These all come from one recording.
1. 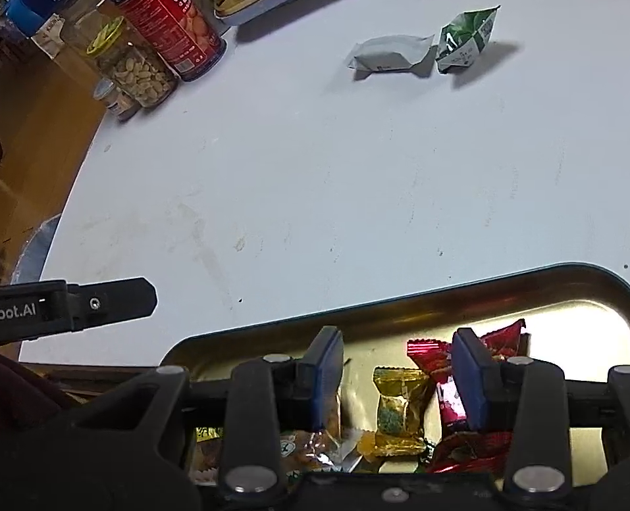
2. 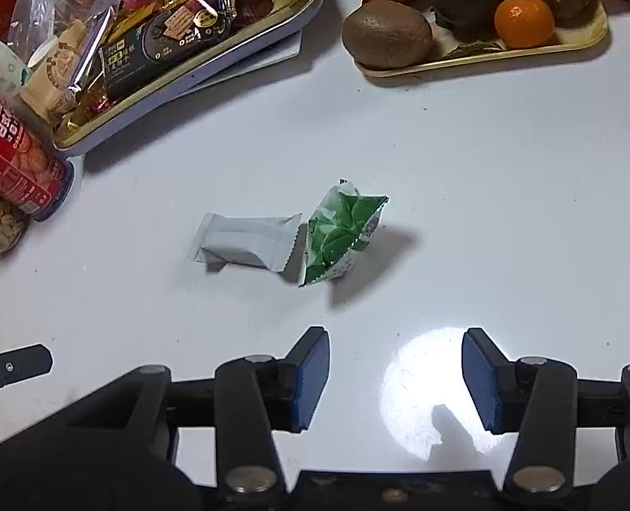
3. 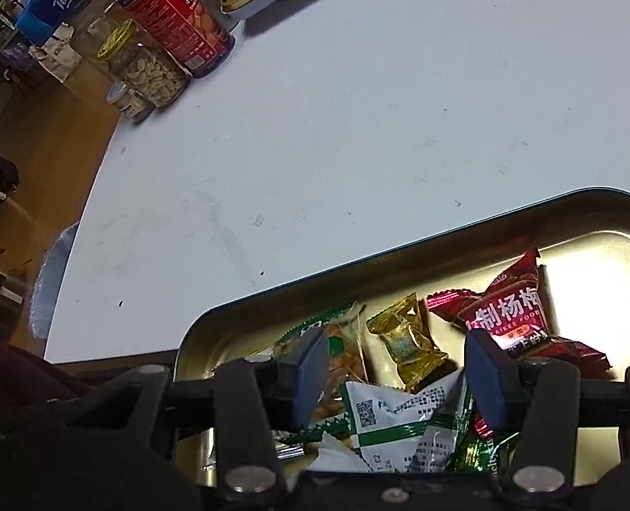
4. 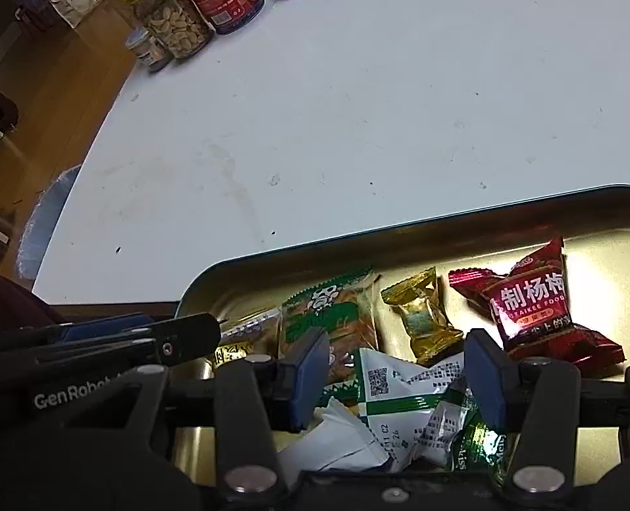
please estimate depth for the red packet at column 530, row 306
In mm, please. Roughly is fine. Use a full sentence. Along the camera's viewing axis, the red packet at column 530, row 306 is 199 mm out.
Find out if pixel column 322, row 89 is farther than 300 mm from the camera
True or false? True
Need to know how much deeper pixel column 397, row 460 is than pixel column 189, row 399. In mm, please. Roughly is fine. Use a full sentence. Measured from the camera, pixel column 397, row 460 sits behind pixel column 189, row 399 by 120 mm.
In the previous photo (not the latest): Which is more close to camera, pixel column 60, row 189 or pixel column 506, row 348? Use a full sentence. Comparing how far pixel column 60, row 189 and pixel column 506, row 348 are from the camera, the nearer is pixel column 506, row 348.
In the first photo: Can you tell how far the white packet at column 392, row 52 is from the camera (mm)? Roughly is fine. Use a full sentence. The white packet at column 392, row 52 appears at a camera distance of 378 mm.
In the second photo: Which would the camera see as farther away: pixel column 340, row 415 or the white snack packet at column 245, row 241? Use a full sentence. When pixel column 340, row 415 and the white snack packet at column 245, row 241 are compared by camera distance, the farther is the white snack packet at column 245, row 241.
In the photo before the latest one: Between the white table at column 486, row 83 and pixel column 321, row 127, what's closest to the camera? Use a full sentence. Checking the white table at column 486, row 83 against pixel column 321, row 127, the one with less depth is the white table at column 486, row 83.
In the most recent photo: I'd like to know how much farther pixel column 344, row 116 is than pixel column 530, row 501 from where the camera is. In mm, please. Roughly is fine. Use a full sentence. Relative to the camera, pixel column 344, row 116 is deeper than pixel column 530, row 501 by 335 mm.
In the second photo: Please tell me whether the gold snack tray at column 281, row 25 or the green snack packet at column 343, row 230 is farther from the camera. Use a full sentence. Checking the gold snack tray at column 281, row 25 against the green snack packet at column 343, row 230, the farther from the camera turns out to be the gold snack tray.
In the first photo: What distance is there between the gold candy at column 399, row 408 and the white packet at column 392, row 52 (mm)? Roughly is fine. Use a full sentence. distance from the gold candy at column 399, row 408 to the white packet at column 392, row 52 is roughly 288 mm
